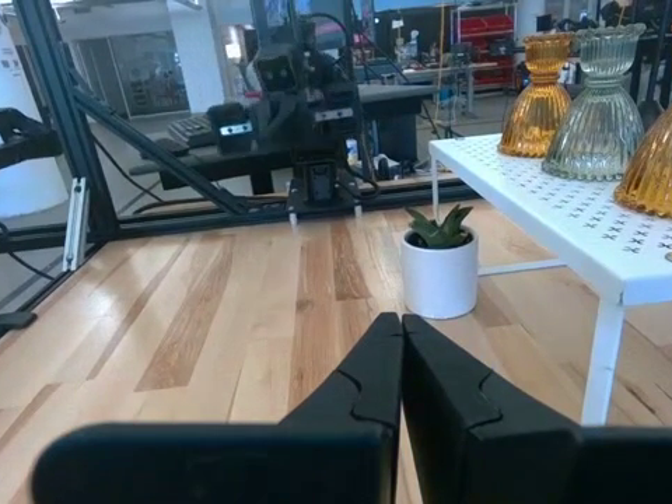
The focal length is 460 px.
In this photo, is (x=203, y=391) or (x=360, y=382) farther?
(x=203, y=391)

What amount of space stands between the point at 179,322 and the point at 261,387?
0.156m

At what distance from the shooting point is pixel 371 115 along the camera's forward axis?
1118mm

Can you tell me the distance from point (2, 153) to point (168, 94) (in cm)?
409.8

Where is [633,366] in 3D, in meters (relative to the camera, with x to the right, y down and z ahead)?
(0.232, 0.089, 0.343)

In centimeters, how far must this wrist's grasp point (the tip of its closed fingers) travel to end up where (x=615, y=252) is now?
13.5

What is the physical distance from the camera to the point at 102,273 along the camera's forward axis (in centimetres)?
62.8

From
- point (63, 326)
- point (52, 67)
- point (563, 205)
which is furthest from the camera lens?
point (52, 67)

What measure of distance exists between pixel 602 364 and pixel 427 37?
4761 mm

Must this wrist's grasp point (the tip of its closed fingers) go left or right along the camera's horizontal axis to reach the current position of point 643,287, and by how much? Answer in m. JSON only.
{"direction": "right", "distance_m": 0.104}

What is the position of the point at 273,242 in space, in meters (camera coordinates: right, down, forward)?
(-0.090, -0.013, 0.669)

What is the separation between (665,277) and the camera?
17.0 cm

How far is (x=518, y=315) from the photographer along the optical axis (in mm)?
426

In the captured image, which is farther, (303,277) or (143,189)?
(143,189)

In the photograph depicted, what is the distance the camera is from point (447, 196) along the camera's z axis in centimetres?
75.3

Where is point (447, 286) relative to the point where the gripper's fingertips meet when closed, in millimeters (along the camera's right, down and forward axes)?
(88, 13, 311)

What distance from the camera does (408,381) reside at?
0.287 ft

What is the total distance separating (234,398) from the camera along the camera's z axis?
1.194 feet

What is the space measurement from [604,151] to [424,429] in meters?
0.277

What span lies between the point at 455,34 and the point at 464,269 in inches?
194.07

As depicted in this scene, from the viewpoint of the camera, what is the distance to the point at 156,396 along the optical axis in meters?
0.377

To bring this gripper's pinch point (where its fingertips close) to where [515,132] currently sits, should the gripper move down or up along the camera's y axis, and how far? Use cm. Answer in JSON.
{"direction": "up", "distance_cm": 12.0}

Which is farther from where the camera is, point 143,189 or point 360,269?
point 143,189

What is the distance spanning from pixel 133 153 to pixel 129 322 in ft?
1.313

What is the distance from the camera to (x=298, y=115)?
1.792ft

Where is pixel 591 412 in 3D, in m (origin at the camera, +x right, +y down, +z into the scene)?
(0.119, 0.075, 0.205)

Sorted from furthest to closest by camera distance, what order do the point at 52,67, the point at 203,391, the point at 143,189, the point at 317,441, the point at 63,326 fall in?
1. the point at 143,189
2. the point at 52,67
3. the point at 63,326
4. the point at 203,391
5. the point at 317,441
